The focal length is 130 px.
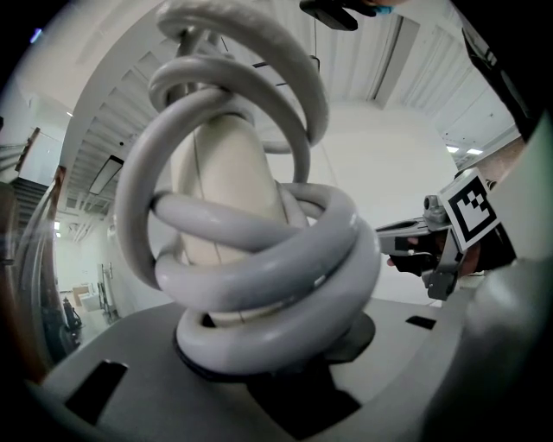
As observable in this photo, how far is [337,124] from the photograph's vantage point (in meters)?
1.05

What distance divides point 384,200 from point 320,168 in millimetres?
597

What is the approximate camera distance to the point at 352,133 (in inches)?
40.00

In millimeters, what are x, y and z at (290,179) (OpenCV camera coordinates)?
(125, -350, 1068)

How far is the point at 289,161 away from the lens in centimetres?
109.4

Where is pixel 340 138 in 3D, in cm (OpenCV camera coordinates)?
(60.1, -77.9, 103.2)

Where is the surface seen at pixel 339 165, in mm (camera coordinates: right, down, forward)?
(542, -481, 1004)

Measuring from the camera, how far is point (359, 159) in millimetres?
973

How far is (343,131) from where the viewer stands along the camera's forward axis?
1.03 meters

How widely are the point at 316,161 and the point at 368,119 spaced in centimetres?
85.5

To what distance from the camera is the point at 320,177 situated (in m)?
1.02

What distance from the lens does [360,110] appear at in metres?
1.03

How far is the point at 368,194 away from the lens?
36.40 inches

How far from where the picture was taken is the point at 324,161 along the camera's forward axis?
1.03 meters

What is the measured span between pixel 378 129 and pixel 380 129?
31 millimetres
